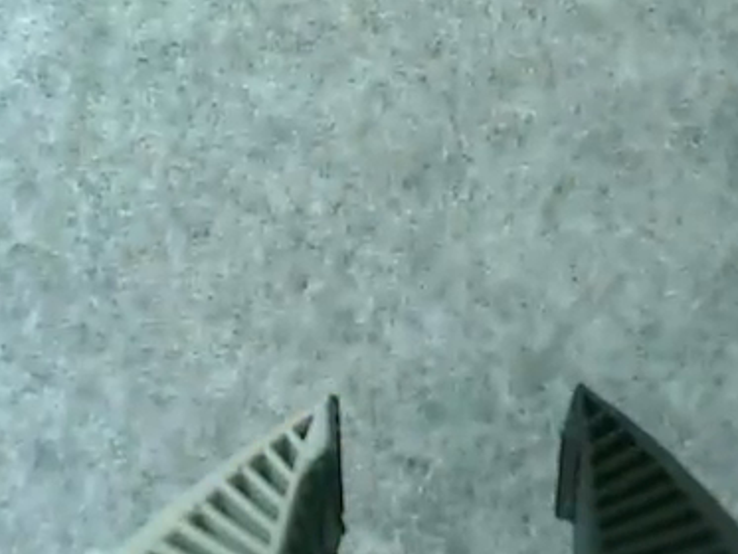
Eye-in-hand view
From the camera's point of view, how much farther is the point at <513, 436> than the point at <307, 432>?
approximately 3.9 centimetres
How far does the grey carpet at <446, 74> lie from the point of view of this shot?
approximately 16.4 centimetres
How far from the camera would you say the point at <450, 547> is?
approximately 15.4 centimetres
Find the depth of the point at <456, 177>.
approximately 16.1 centimetres
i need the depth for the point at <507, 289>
approximately 15.9 centimetres
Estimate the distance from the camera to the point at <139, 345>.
approximately 15.9 centimetres
